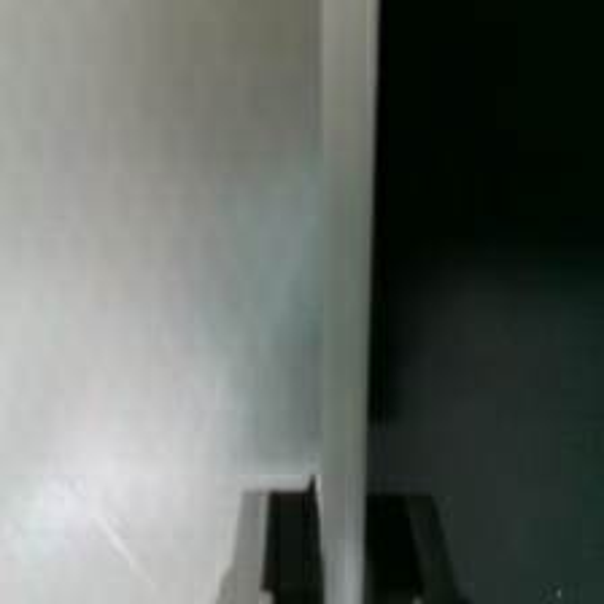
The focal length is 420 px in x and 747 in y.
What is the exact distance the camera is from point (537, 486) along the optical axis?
107 mm

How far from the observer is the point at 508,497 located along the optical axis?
108mm

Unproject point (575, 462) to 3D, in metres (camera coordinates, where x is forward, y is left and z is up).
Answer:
(0.105, -0.066, -0.023)

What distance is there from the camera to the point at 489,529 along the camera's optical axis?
11.0cm

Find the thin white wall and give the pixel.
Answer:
(346, 244)

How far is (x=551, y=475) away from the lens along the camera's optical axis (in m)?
0.106

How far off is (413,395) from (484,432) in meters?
0.018

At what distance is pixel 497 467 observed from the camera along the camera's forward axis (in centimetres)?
10.6

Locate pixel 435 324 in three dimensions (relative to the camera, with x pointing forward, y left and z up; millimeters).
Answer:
(100, -30, -4)

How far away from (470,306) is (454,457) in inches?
0.90

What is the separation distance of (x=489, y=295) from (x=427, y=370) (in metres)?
0.017

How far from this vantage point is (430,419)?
105 mm

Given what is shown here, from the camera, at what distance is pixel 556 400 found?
0.102m

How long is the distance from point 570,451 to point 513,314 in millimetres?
26

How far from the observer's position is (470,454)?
0.106 meters
